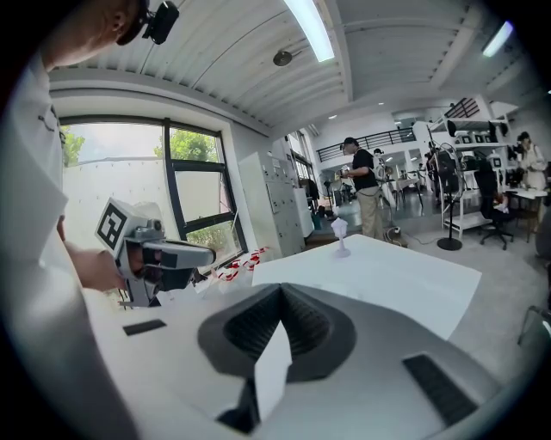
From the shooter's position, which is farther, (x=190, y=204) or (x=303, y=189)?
(x=303, y=189)

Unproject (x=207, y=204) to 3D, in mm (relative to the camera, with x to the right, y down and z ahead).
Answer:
(-1092, -199, 1788)

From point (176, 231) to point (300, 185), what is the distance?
11.103 ft

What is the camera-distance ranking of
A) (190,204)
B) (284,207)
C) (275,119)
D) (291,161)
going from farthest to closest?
(291,161) → (275,119) → (284,207) → (190,204)

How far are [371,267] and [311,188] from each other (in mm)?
3846

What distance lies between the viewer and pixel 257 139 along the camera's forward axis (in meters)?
2.451

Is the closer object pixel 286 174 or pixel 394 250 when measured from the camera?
pixel 394 250

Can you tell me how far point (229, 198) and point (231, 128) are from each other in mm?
1198

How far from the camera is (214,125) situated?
172.8 cm

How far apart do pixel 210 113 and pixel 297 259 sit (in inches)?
89.37

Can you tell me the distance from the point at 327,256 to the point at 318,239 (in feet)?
6.407

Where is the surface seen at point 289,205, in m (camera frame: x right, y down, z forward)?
(0.166, -0.212, 2.195)

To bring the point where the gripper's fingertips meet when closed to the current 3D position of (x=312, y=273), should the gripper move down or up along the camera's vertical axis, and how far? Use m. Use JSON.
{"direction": "down", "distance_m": 0.184}

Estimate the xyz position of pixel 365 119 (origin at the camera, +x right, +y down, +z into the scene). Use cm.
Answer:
(409.6, -473.1, 465.0)

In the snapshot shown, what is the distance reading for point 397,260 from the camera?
403 mm

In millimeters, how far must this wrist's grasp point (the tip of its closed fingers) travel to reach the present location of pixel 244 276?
1343

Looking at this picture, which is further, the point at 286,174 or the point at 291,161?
the point at 291,161

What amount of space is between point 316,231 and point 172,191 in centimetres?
280.4

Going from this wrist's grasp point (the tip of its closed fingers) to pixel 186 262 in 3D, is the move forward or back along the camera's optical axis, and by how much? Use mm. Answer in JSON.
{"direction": "forward", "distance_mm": 46}

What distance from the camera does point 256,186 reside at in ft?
5.884

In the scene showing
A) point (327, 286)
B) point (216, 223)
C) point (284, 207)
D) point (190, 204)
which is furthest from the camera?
point (284, 207)

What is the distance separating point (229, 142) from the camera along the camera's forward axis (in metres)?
1.910

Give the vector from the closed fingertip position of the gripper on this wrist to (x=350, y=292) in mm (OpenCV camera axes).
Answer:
(229, 181, 238)

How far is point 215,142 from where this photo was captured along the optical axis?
6.395 ft

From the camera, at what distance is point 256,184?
1.787 m

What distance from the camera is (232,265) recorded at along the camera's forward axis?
1413 millimetres

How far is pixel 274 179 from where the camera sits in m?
1.915
